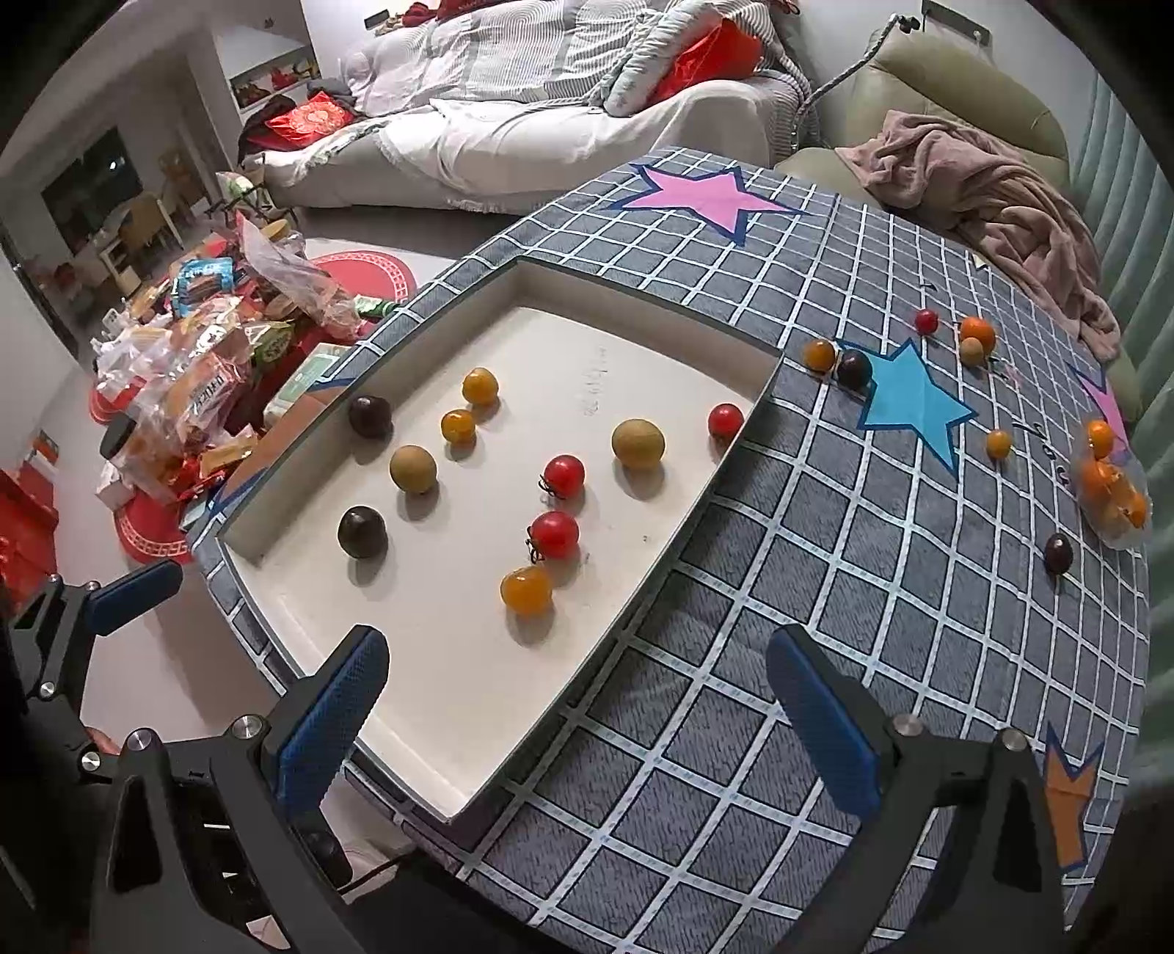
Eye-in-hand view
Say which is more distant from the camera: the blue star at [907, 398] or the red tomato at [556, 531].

the blue star

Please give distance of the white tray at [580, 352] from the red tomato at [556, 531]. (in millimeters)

140 millimeters

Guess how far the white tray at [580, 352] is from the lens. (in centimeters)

28.9 centimeters

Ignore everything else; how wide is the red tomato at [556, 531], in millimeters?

23 millimeters

